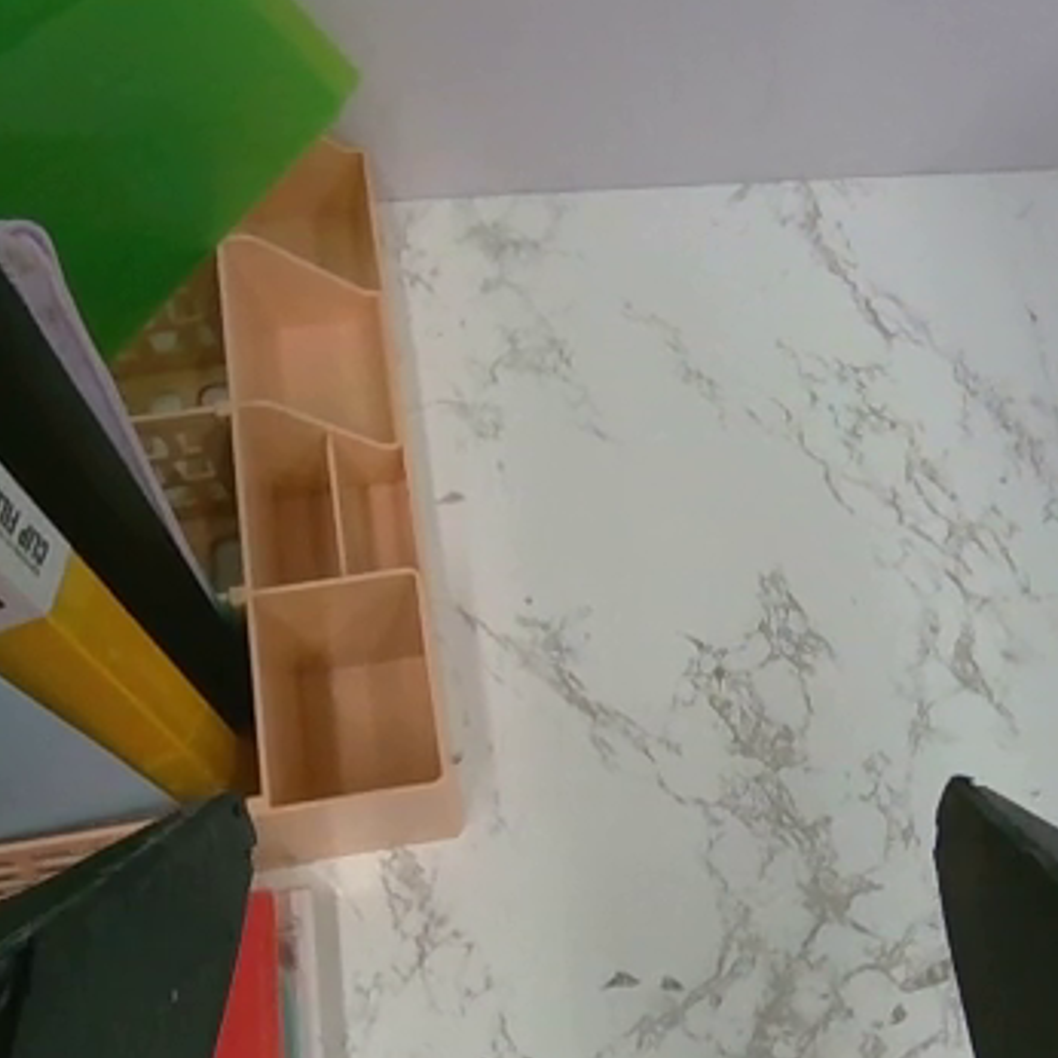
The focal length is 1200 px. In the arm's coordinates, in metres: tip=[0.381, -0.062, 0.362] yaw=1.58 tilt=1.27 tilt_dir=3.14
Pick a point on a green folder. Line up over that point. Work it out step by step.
Green folder: pixel (117, 84)
Going straight down, the gripper lands at: (574, 1056)
Offset right in the image ≈ -0.165 m
Offset up in the image ≈ 0.319 m
Image right, in the arm's axes = (cos(yaw), sin(yaw)) = (cos(1.58), sin(1.58)) = (-0.009, 1.000)
Image up, in the arm's axes = (-sin(yaw), cos(yaw)) = (-1.000, -0.009)
Move = offset right × image right + offset up × image up = -0.165 × (-0.009, 1.000) + 0.319 × (-1.000, -0.009) = (-0.318, -0.168) m
Target = tip + move = (0.381, -0.062) + (-0.318, -0.168) = (0.063, -0.230) m
Length of the move = √((-0.318)² + (-0.168)²) = 0.360 m
Lined up before the move (within 0.02 m)? 0.360 ≥ 0.02, so no
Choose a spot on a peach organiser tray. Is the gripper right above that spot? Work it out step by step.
Peach organiser tray: pixel (261, 399)
Going straight down, the gripper lands at: (574, 1056)
Offset right in the image ≈ -0.131 m
Offset up in the image ≈ 0.255 m
Image right, in the arm's axes = (cos(yaw), sin(yaw)) = (cos(1.58), sin(1.58)) = (-0.009, 1.000)
Image up, in the arm's axes = (-sin(yaw), cos(yaw)) = (-1.000, -0.009)
Move = offset right × image right + offset up × image up = -0.131 × (-0.009, 1.000) + 0.255 × (-1.000, -0.009) = (-0.254, -0.133) m
Target = tip + move = (0.381, -0.062) + (-0.254, -0.133) = (0.127, -0.195) m
Length of the move = √((-0.254)² + (-0.133)²) = 0.287 m
Lined up (within 0.02 m)? 0.287 ≥ 0.02, so no
